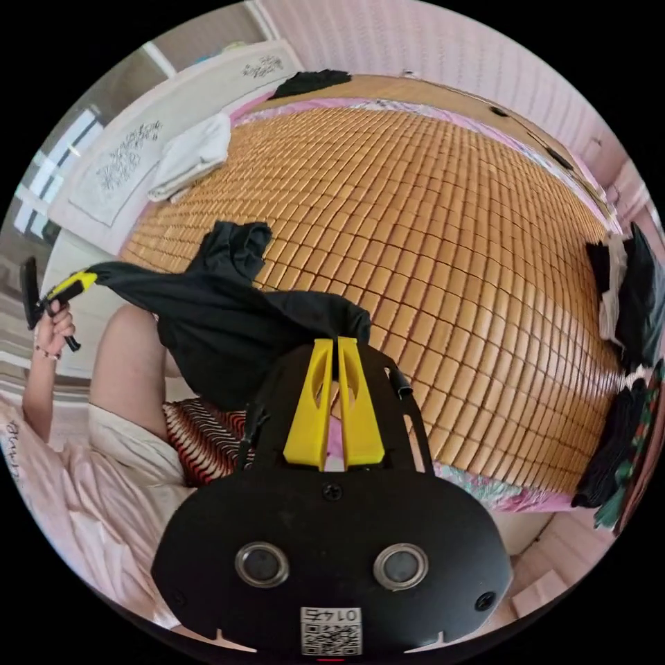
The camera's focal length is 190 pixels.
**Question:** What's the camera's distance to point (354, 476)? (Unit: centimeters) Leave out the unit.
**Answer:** 4.8

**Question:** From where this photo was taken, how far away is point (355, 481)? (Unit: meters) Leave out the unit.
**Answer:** 0.046

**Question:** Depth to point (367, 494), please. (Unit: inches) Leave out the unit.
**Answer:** 1.7

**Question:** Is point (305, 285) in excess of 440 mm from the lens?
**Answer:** no

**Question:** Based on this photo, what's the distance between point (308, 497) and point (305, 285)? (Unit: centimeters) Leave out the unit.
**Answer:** 33.4

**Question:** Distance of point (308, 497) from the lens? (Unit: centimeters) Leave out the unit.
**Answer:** 4.2

